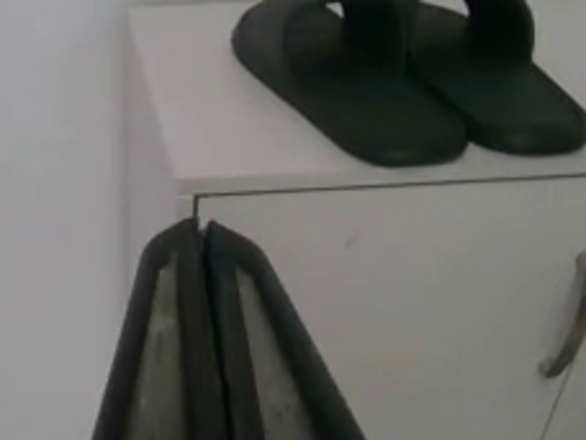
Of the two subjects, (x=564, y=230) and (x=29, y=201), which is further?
(x=29, y=201)

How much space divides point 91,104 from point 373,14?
22.5 centimetres

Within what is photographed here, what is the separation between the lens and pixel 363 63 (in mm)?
432

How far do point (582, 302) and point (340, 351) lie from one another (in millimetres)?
122

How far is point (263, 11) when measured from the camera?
0.468m

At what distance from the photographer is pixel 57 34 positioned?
1.815ft

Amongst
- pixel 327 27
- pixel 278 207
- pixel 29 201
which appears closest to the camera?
pixel 278 207

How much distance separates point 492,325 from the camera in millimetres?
442

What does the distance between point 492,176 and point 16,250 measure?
0.377 m

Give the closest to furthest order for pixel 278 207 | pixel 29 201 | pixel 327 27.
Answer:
1. pixel 278 207
2. pixel 327 27
3. pixel 29 201

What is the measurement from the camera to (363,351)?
425 mm

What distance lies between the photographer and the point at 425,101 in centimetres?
40.3

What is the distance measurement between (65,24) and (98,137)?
84 millimetres

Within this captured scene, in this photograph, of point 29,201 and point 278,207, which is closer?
point 278,207

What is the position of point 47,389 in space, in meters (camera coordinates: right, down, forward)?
(-0.212, 0.147, 0.697)

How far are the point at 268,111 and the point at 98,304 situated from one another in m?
0.320

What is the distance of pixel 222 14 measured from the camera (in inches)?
20.94

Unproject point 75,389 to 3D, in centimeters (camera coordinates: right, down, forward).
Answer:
(-18.8, 14.7, 70.3)

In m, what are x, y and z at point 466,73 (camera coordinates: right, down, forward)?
(0.081, -0.070, 0.433)

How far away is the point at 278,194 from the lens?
36.1 centimetres

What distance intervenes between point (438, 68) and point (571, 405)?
0.667 ft

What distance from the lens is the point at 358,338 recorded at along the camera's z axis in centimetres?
41.9

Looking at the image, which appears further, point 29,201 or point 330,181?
point 29,201
